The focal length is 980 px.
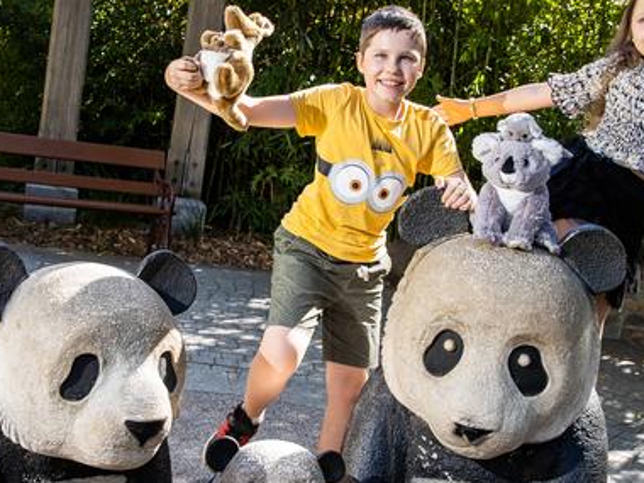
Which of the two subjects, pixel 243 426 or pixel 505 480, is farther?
pixel 243 426

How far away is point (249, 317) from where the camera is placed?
5.88m

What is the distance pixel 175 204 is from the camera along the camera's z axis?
755 centimetres

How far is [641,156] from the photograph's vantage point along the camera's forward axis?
8.37 ft

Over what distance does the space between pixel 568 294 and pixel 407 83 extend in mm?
991

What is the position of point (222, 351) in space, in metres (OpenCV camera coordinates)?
(-0.50, 0.56, 5.06)

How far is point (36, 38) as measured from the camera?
8.52 meters

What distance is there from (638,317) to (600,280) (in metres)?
4.92

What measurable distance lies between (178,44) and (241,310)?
3447 mm

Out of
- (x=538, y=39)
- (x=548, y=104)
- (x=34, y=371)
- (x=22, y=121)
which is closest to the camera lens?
(x=34, y=371)

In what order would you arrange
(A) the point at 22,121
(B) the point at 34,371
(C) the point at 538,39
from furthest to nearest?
(A) the point at 22,121
(C) the point at 538,39
(B) the point at 34,371

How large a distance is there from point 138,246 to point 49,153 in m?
0.93

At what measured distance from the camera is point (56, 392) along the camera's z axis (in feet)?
5.86

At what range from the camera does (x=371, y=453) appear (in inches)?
80.9

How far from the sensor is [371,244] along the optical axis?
2804 millimetres

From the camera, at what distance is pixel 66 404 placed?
179cm

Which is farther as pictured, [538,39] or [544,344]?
[538,39]

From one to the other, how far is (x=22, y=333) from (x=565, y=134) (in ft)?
16.3

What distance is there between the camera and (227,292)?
6511 mm

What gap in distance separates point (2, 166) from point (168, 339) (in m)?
6.07

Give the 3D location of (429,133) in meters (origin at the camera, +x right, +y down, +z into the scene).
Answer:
(0.30, -0.31, 2.75)

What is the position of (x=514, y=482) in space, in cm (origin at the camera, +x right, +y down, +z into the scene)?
(40, 50, 201)

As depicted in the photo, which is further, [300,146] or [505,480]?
[300,146]
